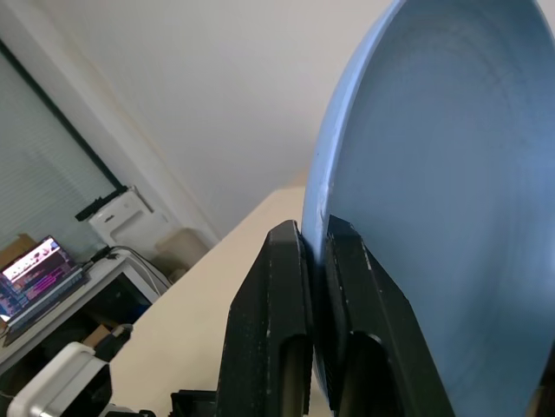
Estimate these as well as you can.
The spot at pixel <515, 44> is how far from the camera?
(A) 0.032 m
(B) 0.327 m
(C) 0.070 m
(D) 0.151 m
D
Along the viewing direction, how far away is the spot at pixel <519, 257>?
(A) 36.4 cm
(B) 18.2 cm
B
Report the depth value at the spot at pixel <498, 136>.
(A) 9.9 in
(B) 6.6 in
B
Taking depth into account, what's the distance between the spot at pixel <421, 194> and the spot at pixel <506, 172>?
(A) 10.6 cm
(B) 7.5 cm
B
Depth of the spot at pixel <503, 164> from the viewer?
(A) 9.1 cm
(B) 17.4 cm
B
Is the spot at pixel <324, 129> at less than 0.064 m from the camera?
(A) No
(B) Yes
A
